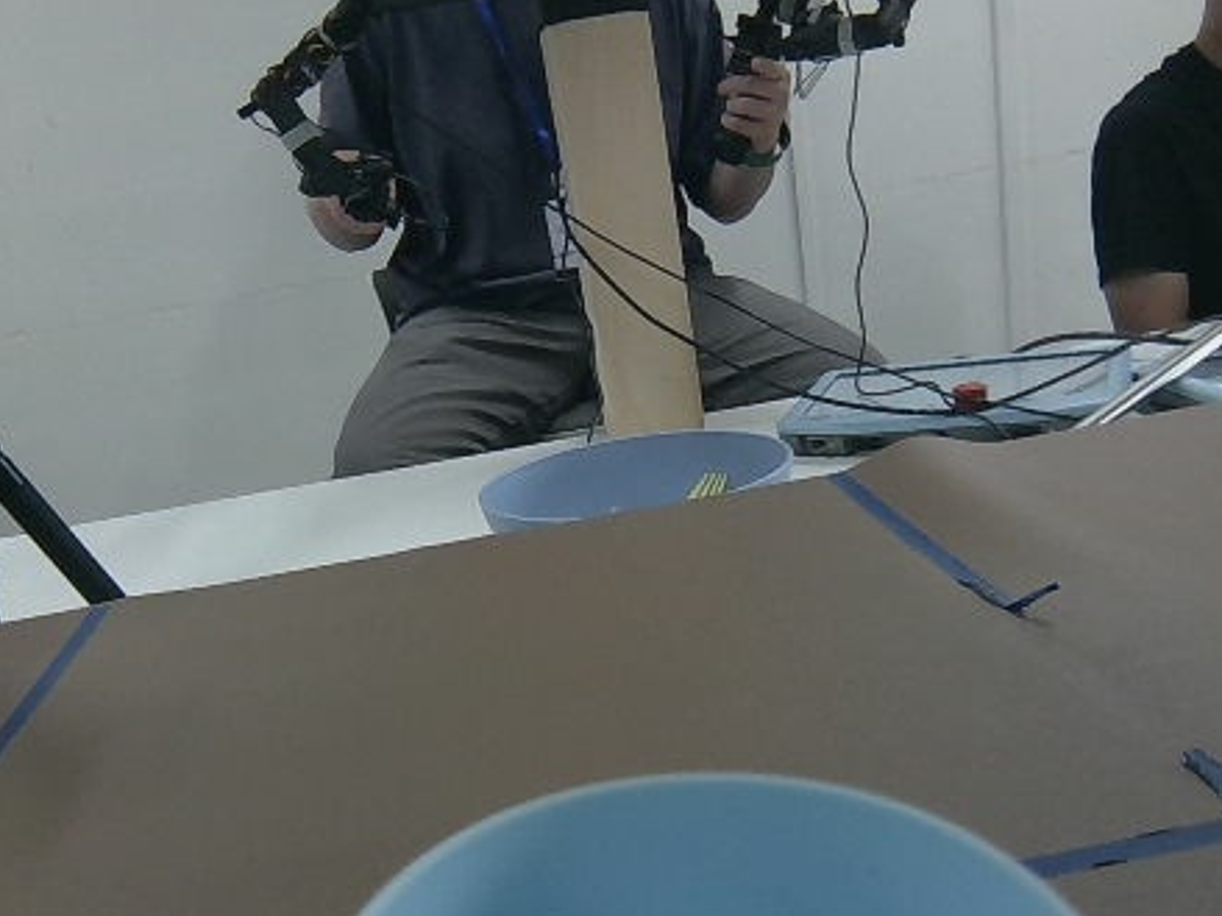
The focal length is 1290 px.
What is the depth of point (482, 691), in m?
0.505
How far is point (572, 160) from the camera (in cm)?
121.5
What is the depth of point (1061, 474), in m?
0.655
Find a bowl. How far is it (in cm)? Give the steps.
Pixel: (611, 477)
Opposite edges: (479, 500), (783, 445)
Span in the image = sqrt((783 - 479)**2 + (500 - 445)**2) = 309 px
Physical span ~ 19.9 cm
Distance = focal length * physical span / span in the image = 1290 * 19.9 / 309 = 83.1 cm
